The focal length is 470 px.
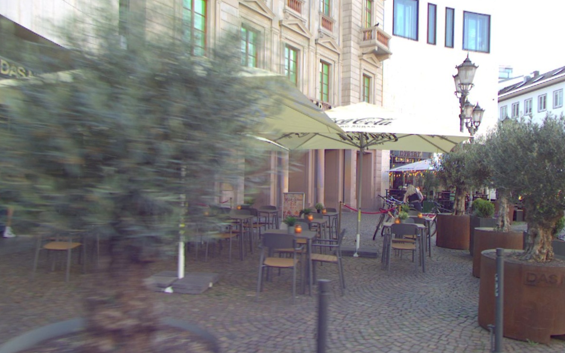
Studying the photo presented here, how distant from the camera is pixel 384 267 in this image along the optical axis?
8097 mm

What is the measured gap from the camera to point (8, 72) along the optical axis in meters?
1.79

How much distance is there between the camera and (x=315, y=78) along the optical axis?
206cm

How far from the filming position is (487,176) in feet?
16.9

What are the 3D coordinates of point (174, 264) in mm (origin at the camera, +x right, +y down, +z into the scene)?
(-1793, 1432, 7949)

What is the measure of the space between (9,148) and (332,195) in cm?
2251

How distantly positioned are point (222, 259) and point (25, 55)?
6.94m

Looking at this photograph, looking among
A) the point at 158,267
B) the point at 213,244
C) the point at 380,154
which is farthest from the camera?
the point at 380,154

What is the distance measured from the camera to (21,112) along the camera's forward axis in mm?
1620

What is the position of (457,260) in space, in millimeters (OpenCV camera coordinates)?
(3348, 1559, 8902)

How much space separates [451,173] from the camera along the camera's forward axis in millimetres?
11160

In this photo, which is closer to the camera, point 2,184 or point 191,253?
point 2,184

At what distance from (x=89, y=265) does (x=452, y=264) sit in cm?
628

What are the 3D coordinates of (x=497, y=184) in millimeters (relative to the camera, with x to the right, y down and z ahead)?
(2307, 86, 4996)

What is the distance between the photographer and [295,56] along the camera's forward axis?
2079mm

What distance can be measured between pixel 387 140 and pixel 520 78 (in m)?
58.4

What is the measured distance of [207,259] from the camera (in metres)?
8.47

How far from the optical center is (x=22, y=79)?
6.04ft

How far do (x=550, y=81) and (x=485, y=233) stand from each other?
4386cm

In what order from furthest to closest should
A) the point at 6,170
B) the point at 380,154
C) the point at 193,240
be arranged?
the point at 380,154
the point at 193,240
the point at 6,170

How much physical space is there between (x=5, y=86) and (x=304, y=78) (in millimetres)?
1208

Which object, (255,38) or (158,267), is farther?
(158,267)

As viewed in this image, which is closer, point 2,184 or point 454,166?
point 2,184
